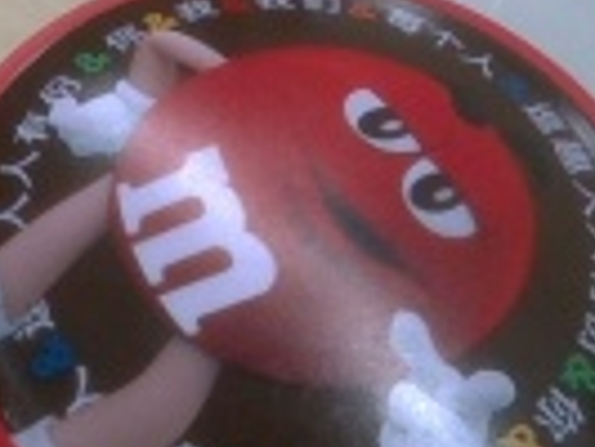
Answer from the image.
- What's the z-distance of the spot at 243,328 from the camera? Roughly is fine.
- Around 8 centimetres.
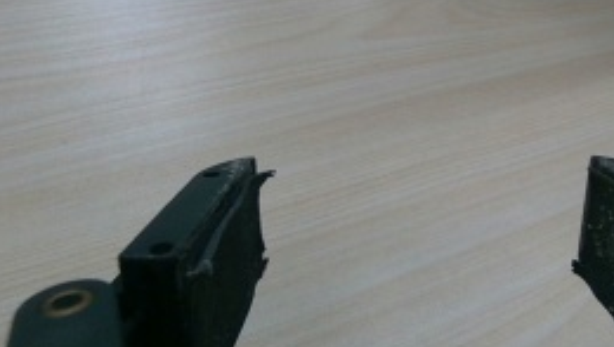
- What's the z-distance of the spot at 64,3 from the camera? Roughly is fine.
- Around 28 centimetres.
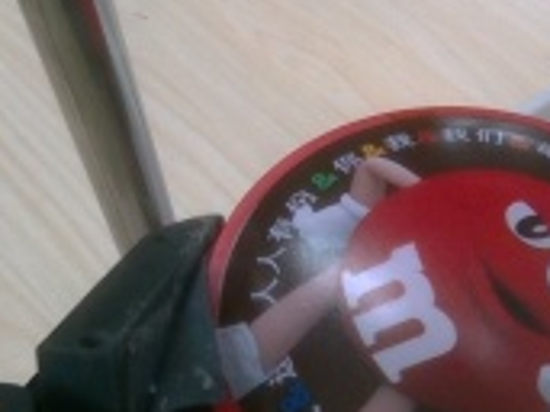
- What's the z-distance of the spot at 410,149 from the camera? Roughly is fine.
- Around 9 centimetres.
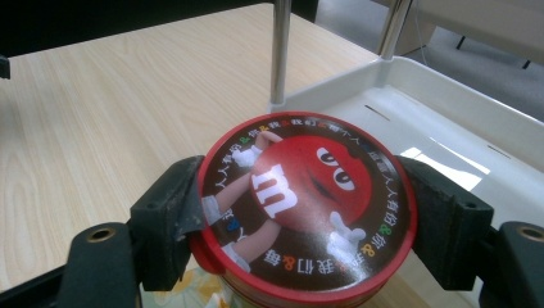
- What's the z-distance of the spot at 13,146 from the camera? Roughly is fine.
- Around 31 centimetres.
